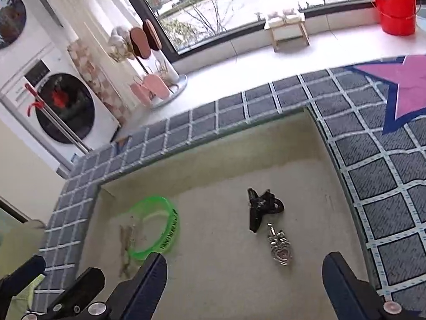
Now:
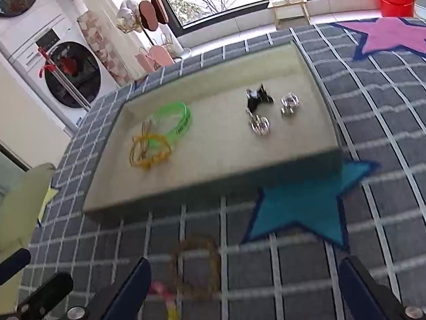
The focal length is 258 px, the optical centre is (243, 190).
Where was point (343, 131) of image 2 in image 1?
[376, 264]
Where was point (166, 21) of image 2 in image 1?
[159, 47]
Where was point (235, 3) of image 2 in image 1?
[230, 23]
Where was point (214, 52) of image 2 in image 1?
[205, 108]
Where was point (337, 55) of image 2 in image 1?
[364, 123]
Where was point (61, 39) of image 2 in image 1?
[51, 71]
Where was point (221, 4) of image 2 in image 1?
[217, 23]
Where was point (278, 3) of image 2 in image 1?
[275, 24]
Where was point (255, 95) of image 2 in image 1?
[259, 202]
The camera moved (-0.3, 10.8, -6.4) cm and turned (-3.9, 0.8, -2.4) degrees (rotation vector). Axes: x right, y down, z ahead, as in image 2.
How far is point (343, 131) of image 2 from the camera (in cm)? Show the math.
Same point in image 1: (376, 264)
Lens distortion: too large to triangulate
Estimated depth ≈ 24.1 cm
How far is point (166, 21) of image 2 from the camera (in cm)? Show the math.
Same point in image 1: (159, 47)
Lens distortion: too large to triangulate
Estimated depth ≈ 149.8 cm
